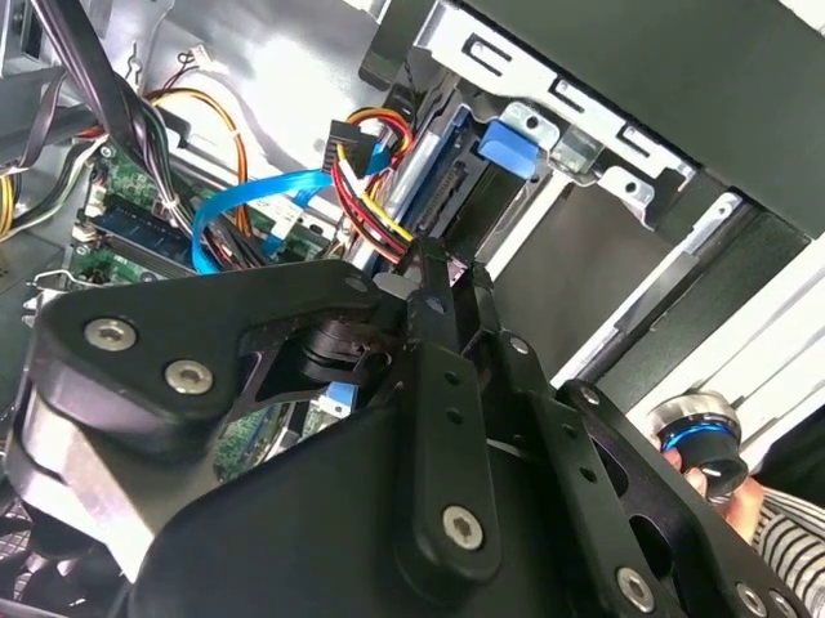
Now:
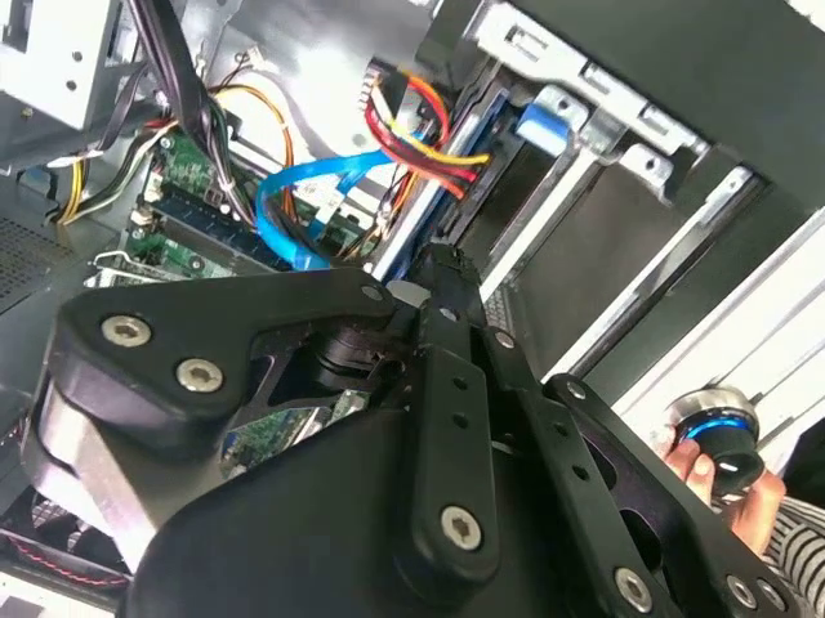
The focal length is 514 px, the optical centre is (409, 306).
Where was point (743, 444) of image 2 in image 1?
[727, 450]
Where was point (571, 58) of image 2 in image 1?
[539, 73]
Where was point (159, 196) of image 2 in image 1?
[101, 210]
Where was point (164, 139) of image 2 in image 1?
[104, 148]
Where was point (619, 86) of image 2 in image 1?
[594, 104]
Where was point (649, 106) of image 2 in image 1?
[628, 126]
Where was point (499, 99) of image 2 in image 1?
[461, 113]
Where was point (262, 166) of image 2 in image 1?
[215, 175]
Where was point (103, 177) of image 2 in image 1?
[41, 188]
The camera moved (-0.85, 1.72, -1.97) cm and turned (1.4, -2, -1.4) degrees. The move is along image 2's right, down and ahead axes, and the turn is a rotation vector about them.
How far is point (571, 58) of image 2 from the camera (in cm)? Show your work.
Same point in image 1: (539, 73)
Lens distortion: small
With the camera's turn undone = (539, 73) rotated by (-1.4, 2, 1.4) degrees = (562, 89)
Disparity in y = 89 - 58 = 31 px
Pixels from centre = 89 - 306 = -217 px
Depth = (focal length * move down - pixels from centre * move ahead) / disparity = (514 * 1.72 - (-217) * (-1.97)) / 31 = (884.08 - 427.49) / 31 = 456.59 / 31 = 14.7 cm
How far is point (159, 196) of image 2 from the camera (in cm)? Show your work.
Same point in image 1: (101, 210)
Lens distortion: small
With the camera's turn undone = (101, 210) rotated by (-1.4, 2, 1.4) degrees = (128, 218)
Disparity in x = 128 - 159 = -31 px
Pixels from centre = 128 - 409 = -281 px
Depth = (focal length * move right - pixels from centre * move ahead) / disparity = (514 * (-0.85) - (-281) * (-1.97)) / (-31) = (-436.9 - 553.57) / (-31) = -990.47 / (-31) = 32.0 cm
